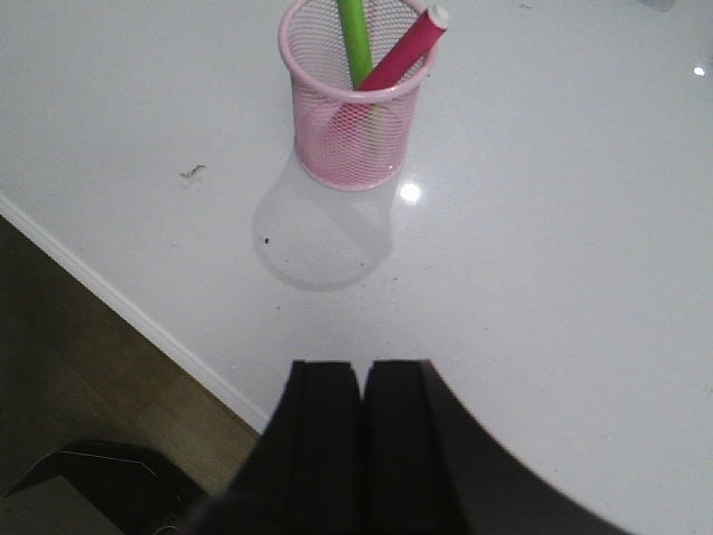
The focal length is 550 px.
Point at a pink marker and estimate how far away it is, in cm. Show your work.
Position in the image: (429, 27)
Endpoints: (395, 43), (415, 61)
Span in the image = √((415 - 395)² + (61 - 43)²) = 27 px
Physical span ≈ 1.5 cm
Distance = focal length × physical span / span in the image = 550 × 1.5 / 27 = 30.6 cm
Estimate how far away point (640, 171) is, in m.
0.402
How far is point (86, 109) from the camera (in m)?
0.397
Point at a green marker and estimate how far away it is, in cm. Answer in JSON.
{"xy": [358, 67], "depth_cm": 33.8}
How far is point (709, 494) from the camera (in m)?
0.307
